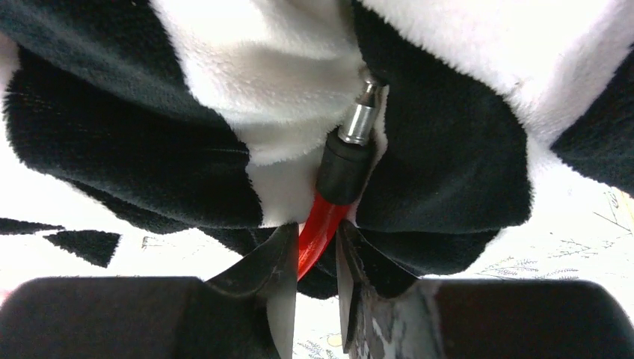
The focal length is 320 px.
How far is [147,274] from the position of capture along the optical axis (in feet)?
0.623

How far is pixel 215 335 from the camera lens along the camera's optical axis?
0.041 meters

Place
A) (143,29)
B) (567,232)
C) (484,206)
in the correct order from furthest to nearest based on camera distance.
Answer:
(567,232)
(484,206)
(143,29)

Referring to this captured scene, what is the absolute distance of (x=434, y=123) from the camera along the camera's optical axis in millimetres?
77

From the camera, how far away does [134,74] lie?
0.071 metres

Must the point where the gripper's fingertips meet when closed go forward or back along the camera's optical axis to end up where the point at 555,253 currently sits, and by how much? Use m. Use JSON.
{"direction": "forward", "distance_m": 0.043}

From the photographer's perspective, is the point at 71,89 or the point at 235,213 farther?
the point at 235,213

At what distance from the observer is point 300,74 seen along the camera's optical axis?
3.20 inches

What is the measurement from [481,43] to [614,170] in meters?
0.048

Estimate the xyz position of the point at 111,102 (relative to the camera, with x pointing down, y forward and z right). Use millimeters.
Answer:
(-20, 80, -52)

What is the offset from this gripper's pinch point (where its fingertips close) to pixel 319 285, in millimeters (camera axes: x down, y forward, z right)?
(37, 26, 1)

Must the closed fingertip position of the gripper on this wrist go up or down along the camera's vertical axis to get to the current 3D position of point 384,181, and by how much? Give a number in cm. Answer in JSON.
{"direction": "up", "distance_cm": 1.9}

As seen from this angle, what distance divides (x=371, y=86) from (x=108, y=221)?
89 millimetres

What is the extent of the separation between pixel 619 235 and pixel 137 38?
253mm

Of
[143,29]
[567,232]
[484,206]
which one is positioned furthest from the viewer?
[567,232]

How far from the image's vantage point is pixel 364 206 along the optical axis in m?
0.113

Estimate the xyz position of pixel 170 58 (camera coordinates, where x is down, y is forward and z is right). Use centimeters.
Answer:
(-2.6, 6.8, -3.2)

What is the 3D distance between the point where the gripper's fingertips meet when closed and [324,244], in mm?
17

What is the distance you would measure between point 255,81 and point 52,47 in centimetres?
4.2

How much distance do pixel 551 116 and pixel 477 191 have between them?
0.024m

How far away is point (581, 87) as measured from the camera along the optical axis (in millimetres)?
63

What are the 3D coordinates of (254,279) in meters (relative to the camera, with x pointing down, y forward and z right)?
(0.023, 0.076, -0.016)

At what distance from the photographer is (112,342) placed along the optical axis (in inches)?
1.17

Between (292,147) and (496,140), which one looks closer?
(496,140)

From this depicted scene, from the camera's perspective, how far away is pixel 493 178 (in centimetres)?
8.2

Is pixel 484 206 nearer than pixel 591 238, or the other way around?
pixel 484 206

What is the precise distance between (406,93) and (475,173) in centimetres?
2.7
